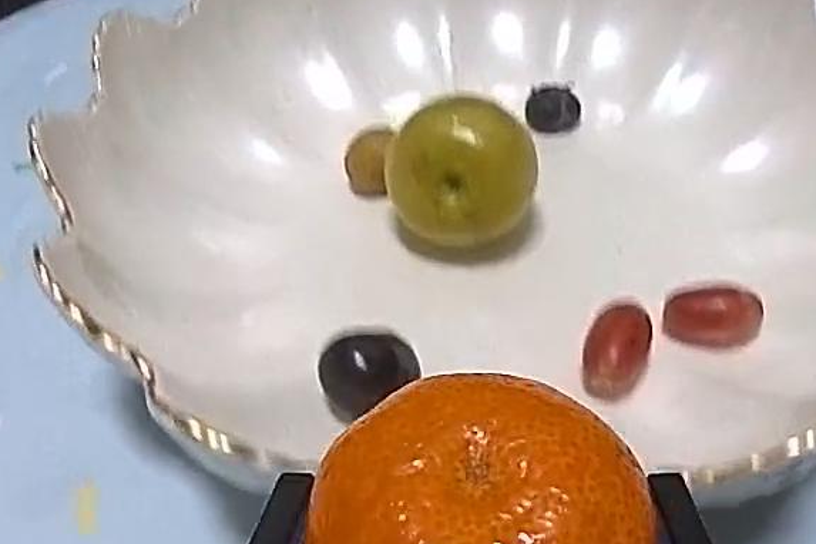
Which way, left or right in the image, would the dark berry be shoved if the dark grape located at (369, 369) were pushed straight into it?
right

Suppose a sheet of paper hides the photo's right half. Would most of the dark berry be hidden?
yes

Would the small tan fruit located at (365, 157) need a longer hook than the large mandarin located at (480, 540) to pull it in to the camera?
yes

If this image loads line by line from the bottom up, which of the large mandarin located at (480, 540) or the green fruit located at (462, 173) appears on screen first?
the large mandarin

Suppose you tipped the photo onto its side so its top edge faced right. Which of the dark berry or the large mandarin located at (480, 540) would sit nearer the left edge?
the large mandarin

